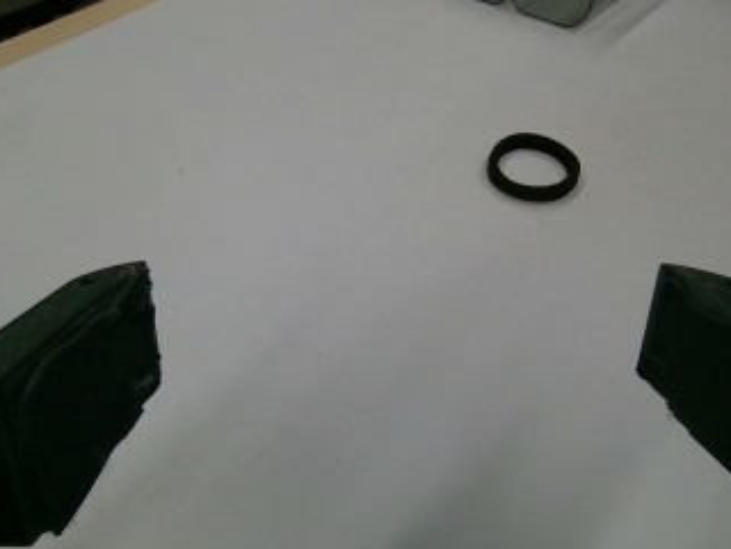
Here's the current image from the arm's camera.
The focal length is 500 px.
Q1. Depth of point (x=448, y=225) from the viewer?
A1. 23.3 cm.

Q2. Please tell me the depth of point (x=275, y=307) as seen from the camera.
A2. 21.0 cm.

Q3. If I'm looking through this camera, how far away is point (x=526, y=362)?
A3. 18.7 cm.

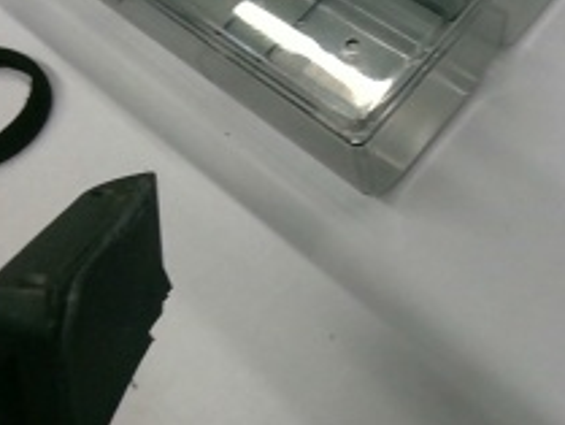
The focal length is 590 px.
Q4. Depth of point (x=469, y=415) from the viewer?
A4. 14.5 cm.

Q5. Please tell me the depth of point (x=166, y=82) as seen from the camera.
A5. 19.8 cm.

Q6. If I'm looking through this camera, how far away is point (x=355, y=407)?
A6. 15.1 cm.

